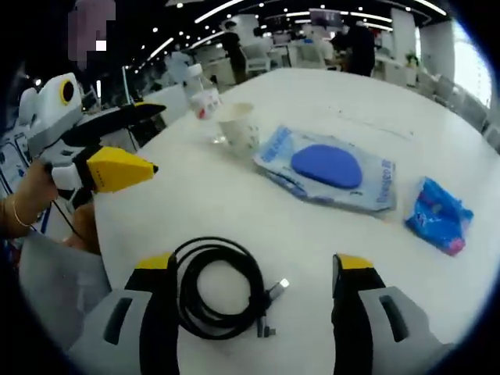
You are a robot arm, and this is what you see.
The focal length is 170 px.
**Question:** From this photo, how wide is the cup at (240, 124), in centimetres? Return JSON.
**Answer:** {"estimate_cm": 5.5}

